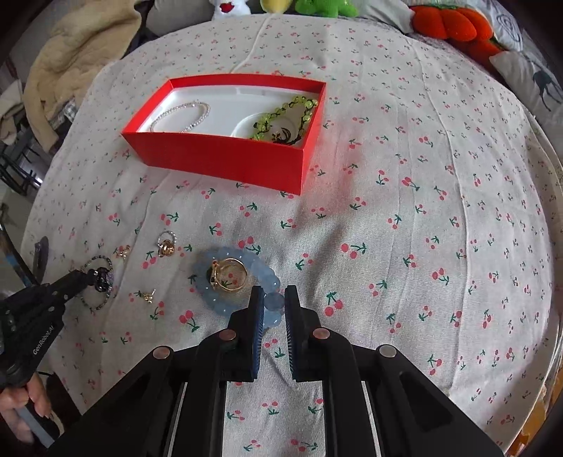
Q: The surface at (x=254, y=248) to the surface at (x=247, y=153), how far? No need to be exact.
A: 0.07 meters.
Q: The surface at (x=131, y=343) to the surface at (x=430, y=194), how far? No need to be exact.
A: 0.30 meters.
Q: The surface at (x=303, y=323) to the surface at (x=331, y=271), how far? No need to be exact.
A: 0.07 meters.
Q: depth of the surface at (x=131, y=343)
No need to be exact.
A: 0.14 meters.
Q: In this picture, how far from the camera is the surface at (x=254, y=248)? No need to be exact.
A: 0.16 meters.
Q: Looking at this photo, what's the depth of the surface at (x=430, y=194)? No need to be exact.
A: 0.16 meters.
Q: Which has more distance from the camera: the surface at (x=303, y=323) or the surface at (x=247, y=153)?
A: The surface at (x=247, y=153).
